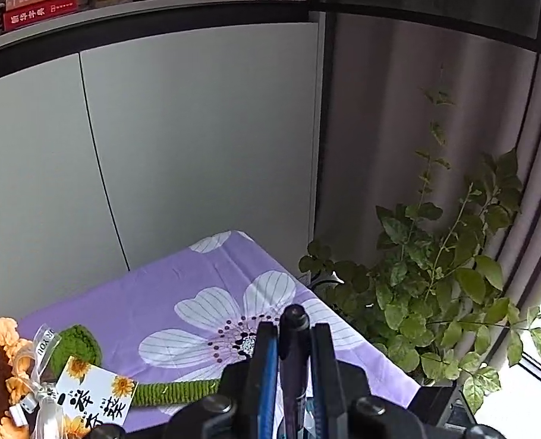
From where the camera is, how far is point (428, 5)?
54.4 centimetres

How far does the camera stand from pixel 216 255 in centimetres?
55.3

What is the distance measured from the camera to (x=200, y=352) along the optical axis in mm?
401

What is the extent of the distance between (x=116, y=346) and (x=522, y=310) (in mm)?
786

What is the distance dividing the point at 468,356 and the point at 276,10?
804mm

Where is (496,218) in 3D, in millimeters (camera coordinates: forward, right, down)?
(597, 426, -8)

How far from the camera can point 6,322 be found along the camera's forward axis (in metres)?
0.352

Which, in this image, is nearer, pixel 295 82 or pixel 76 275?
pixel 76 275

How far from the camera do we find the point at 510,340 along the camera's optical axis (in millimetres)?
582

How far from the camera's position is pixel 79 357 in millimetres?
370

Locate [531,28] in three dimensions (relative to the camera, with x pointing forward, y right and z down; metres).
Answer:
(0.418, 0.409, -0.320)

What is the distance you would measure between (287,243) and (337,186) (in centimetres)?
22.0

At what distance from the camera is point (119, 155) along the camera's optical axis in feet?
2.093

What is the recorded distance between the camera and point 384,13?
617 millimetres

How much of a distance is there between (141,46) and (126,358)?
501mm

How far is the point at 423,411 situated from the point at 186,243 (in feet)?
2.308

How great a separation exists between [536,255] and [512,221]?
89 mm

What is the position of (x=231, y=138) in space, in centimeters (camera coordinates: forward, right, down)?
(77.4, -8.5, -17.6)

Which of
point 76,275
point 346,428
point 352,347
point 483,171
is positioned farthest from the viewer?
point 76,275

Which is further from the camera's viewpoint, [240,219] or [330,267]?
[240,219]

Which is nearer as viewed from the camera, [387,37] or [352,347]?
[352,347]

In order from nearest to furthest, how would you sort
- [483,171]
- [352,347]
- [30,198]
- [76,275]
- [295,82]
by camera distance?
[352,347] < [30,198] < [483,171] < [76,275] < [295,82]

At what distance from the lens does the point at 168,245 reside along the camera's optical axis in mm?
802
